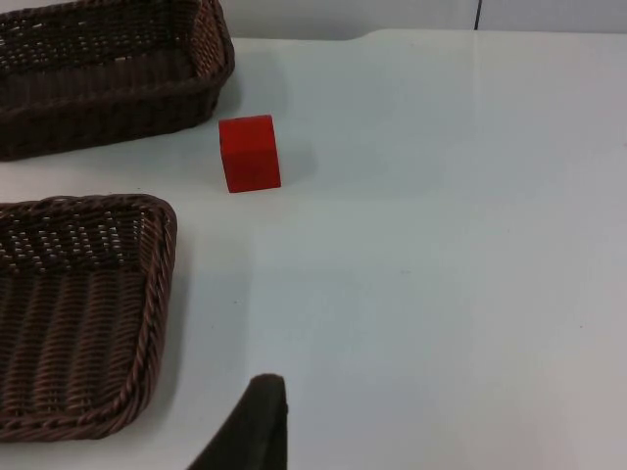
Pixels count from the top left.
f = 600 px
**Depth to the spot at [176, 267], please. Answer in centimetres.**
Depth: 50.4 cm.

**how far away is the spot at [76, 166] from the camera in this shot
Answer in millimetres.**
The depth is 591 mm.

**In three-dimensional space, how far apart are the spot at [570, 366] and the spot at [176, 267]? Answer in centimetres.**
Just about 31.4 cm.

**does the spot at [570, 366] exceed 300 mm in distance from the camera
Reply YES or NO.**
YES

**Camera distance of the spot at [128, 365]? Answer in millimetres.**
Maybe 429 mm.

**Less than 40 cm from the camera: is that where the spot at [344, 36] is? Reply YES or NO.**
NO

